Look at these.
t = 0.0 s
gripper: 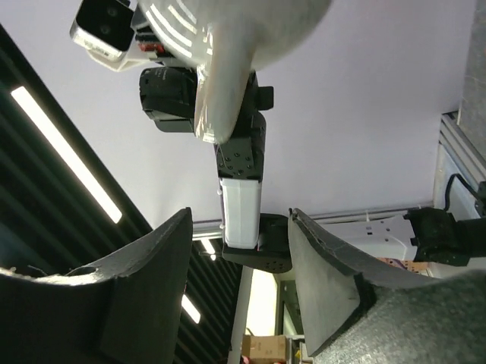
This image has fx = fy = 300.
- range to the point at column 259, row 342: 3440 mm
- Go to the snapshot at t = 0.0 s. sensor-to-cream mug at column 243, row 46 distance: 117 mm
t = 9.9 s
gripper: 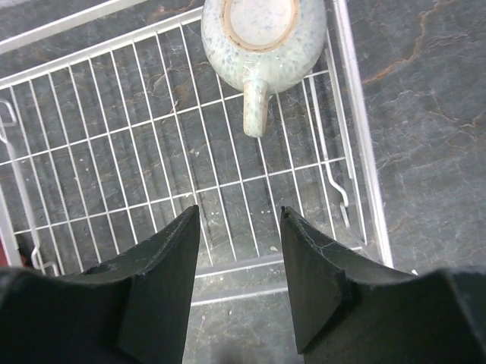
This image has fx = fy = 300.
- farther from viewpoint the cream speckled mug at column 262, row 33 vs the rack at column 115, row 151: The rack
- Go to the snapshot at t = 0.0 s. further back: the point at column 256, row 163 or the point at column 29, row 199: The point at column 29, row 199
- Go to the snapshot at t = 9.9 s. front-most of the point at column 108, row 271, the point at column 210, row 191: The point at column 108, row 271
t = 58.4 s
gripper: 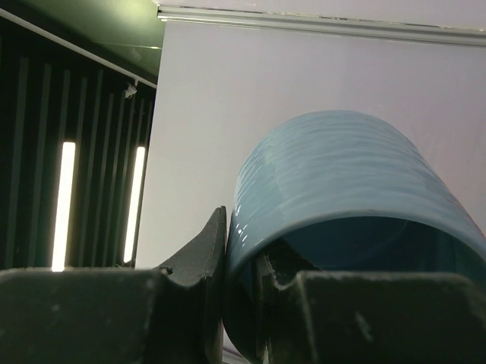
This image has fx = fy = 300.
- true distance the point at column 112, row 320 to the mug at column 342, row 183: 80 mm
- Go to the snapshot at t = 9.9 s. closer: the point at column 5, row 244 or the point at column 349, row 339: The point at column 349, row 339
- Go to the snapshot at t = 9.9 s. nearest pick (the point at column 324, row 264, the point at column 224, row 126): The point at column 324, row 264
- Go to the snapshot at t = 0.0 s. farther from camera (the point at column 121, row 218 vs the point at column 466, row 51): The point at column 121, row 218
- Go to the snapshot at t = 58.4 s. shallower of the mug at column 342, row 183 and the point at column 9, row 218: The mug at column 342, row 183
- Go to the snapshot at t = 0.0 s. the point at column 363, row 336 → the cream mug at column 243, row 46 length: 106 mm
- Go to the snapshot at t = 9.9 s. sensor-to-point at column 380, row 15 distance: 306 mm
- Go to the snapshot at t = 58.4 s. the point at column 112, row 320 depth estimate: 31 mm
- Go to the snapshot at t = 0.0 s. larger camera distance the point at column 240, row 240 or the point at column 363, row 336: The point at column 240, row 240
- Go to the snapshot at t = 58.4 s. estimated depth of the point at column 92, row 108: 2152 mm
